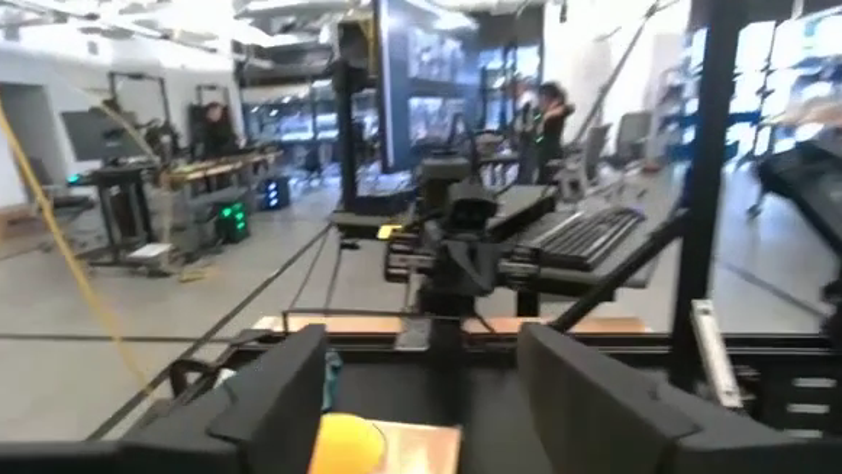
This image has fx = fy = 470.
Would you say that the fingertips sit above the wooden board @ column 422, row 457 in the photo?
Yes
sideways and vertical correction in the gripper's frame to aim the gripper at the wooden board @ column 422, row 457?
31 millimeters right, 300 millimeters down
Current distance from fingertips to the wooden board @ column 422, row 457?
Approx. 422 millimeters
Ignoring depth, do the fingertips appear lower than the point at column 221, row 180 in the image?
Yes
